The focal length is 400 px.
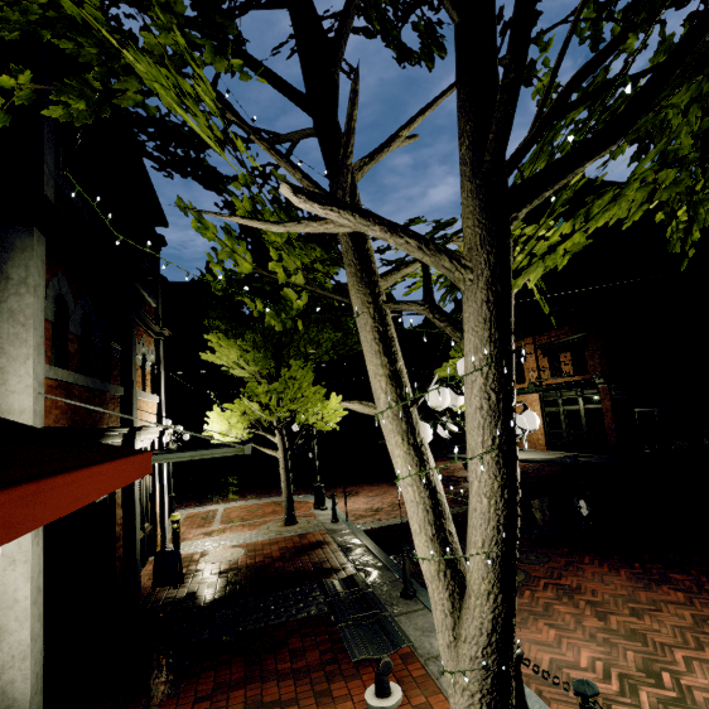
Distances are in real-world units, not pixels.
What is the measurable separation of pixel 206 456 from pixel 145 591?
4635 millimetres

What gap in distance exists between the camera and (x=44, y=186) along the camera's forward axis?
212 inches

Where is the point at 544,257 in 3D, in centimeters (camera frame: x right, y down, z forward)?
(127, -64, 267)

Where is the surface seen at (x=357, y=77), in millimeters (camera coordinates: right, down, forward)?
(31, -1953, 2912)

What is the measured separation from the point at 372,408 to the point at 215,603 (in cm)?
636

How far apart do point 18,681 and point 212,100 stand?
6.17m

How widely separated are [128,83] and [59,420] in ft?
15.8

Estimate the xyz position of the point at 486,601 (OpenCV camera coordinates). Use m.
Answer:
(0.88, 1.65, 2.61)

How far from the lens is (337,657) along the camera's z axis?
537 centimetres

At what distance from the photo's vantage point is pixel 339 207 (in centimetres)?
248

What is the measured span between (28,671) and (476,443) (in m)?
5.55

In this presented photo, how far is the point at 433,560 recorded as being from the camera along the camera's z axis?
298 cm

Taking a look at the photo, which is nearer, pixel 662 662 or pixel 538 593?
pixel 662 662

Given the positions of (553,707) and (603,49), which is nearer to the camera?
(603,49)

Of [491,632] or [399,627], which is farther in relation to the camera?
[399,627]

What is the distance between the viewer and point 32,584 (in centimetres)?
464

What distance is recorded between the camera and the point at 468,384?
108 inches

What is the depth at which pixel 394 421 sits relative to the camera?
3.37 metres

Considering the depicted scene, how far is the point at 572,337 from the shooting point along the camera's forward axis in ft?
70.2

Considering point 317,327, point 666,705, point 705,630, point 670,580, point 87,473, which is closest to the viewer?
point 87,473

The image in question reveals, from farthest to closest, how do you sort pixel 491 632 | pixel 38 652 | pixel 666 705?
1. pixel 38 652
2. pixel 666 705
3. pixel 491 632

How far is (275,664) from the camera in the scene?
17.7 ft

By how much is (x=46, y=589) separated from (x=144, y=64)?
6.67m
